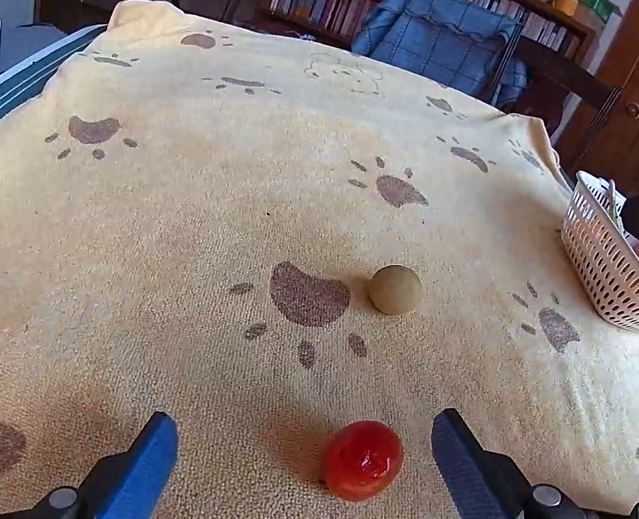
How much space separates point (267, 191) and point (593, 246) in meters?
0.275

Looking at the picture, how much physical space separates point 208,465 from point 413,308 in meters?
0.140

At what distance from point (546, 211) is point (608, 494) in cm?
31.2

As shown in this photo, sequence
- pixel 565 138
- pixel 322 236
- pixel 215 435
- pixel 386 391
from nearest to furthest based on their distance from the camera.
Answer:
pixel 215 435 < pixel 386 391 < pixel 322 236 < pixel 565 138

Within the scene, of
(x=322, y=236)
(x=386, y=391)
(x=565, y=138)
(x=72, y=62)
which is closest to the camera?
(x=386, y=391)

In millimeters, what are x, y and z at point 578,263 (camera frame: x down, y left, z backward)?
(-4, -241, -318)

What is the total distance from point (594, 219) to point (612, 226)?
0.026 meters

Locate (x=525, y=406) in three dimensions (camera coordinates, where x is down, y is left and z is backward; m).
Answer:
(0.080, -0.119, -0.195)

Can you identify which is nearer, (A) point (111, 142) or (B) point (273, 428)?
(B) point (273, 428)

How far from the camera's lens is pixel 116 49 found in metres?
0.380

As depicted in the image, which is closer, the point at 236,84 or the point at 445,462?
the point at 445,462

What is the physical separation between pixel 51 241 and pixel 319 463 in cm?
16.8

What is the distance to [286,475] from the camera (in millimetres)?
132

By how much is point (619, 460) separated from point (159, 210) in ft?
1.086

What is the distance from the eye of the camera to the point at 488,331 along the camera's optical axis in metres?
0.229

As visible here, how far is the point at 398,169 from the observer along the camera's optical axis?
332 mm

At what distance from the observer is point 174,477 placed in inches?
4.63

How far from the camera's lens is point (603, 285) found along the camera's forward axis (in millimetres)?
282

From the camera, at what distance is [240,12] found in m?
1.965

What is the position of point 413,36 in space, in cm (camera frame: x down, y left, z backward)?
(-84.7, -35.6, -131.7)

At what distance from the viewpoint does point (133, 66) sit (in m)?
0.345

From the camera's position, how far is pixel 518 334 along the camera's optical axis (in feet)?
0.778

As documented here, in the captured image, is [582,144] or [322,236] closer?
[322,236]
